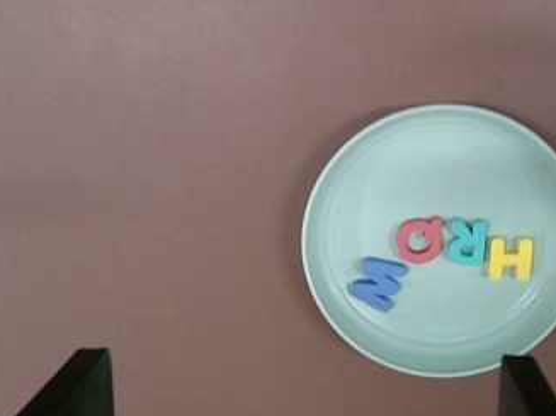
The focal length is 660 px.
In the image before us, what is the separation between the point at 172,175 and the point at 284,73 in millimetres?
113

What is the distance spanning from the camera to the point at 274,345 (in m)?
0.524

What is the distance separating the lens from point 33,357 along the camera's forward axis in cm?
55.3

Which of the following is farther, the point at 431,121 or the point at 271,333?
the point at 271,333

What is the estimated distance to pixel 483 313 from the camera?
1.606ft

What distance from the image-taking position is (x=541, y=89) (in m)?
0.444

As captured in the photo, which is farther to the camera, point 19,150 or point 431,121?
point 19,150

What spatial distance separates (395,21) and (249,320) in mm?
250

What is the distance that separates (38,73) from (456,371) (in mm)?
373

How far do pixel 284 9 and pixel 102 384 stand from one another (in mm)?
351

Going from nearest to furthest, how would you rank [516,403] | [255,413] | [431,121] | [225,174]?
1. [516,403]
2. [431,121]
3. [225,174]
4. [255,413]

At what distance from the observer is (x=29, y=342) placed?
550 millimetres

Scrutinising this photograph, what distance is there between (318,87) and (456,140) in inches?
4.14

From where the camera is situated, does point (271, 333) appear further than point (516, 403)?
Yes

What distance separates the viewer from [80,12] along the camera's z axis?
473 millimetres

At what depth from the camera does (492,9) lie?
434 millimetres

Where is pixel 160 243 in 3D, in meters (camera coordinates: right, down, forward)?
(-0.087, 0.026, 0.514)

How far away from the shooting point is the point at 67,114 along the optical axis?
49.5 centimetres

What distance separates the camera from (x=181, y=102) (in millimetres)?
482

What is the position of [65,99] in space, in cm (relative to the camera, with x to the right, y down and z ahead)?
(-15.4, -8.0, 49.2)

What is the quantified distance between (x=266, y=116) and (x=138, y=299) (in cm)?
17.5

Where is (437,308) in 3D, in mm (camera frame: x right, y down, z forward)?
(120, 75, 494)

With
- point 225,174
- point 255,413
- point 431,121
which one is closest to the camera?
point 431,121
